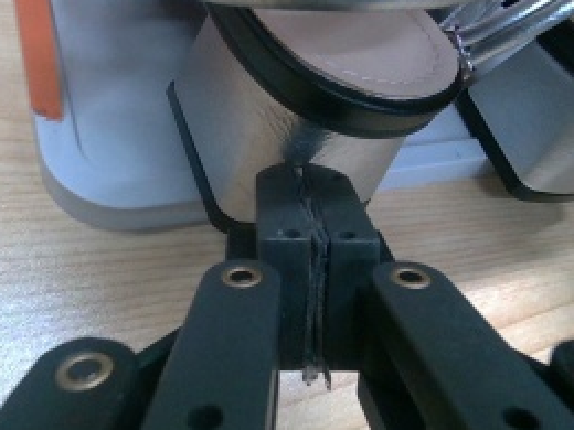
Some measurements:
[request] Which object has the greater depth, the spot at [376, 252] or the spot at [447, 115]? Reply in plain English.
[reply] The spot at [447, 115] is the farther one.
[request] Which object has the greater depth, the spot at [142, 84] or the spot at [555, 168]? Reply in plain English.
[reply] The spot at [555, 168] is the farther one.
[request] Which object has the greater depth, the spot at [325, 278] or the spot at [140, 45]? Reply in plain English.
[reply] The spot at [140, 45] is the farther one.
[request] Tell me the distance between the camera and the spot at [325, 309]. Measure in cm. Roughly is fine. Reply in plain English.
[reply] Roughly 8 centimetres.
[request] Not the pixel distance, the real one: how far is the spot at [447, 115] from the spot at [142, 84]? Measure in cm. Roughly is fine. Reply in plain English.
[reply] It's about 11 centimetres.
